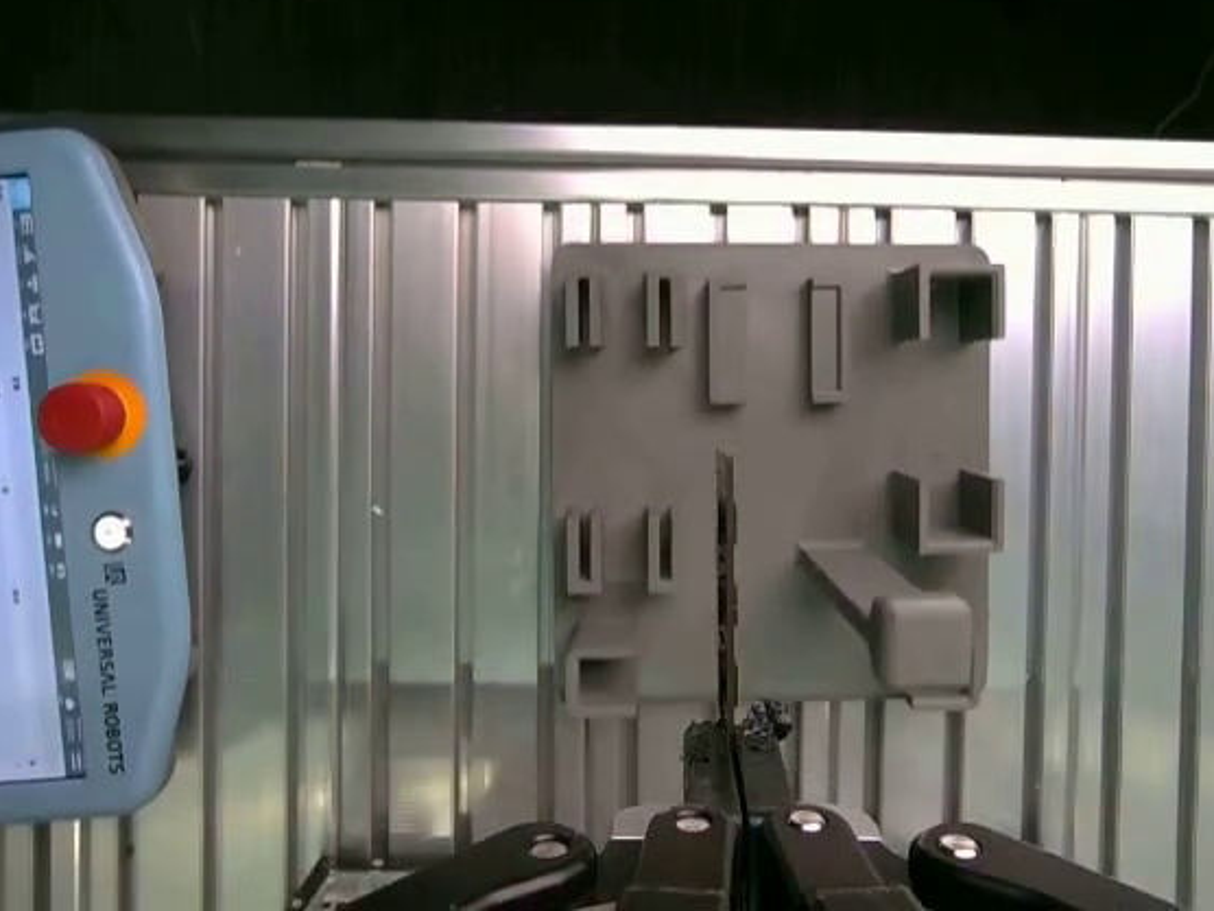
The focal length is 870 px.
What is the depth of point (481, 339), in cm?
40.9
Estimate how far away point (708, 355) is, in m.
0.398
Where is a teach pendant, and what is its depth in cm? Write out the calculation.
Pixel: (66, 497)
Endpoints: (85, 138), (85, 815)
Size in pixels = 815 − 138 = 677 px
Actual size ≈ 29.0 cm
Distance from the camera = focal length × actual size ÷ size in pixels = 870 × 29.0 ÷ 677 = 37.3 cm
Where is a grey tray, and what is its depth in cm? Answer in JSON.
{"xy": [776, 464], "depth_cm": 40.8}
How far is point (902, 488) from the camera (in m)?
0.395
